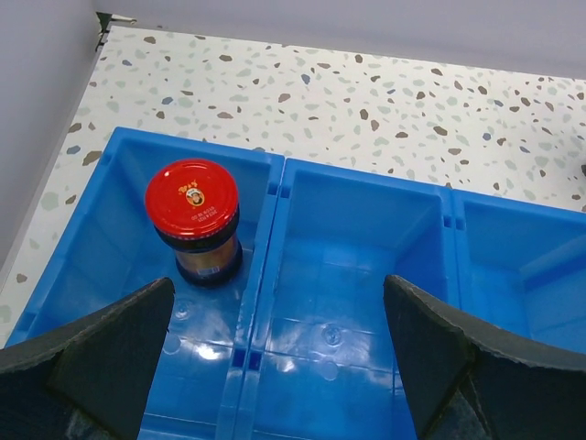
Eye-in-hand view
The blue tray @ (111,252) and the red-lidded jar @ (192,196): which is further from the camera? The blue tray
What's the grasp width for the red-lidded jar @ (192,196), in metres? About 0.059 metres
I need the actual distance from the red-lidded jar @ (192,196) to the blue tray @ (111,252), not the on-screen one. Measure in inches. About 4.5 inches
